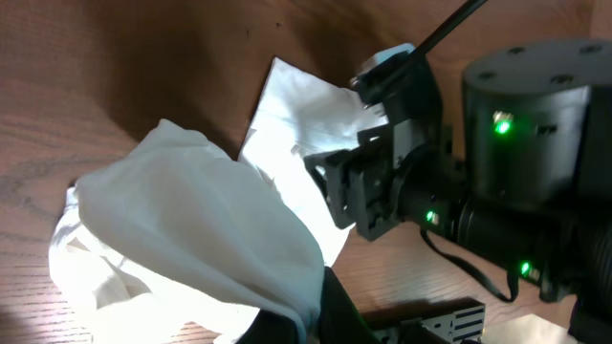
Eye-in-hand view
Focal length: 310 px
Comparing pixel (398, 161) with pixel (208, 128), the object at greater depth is pixel (208, 128).
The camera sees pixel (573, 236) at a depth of 13.9 cm.
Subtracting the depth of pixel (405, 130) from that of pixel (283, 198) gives 14.3 cm.
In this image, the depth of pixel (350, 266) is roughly 42.5 cm.
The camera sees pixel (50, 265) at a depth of 26.1 cm.
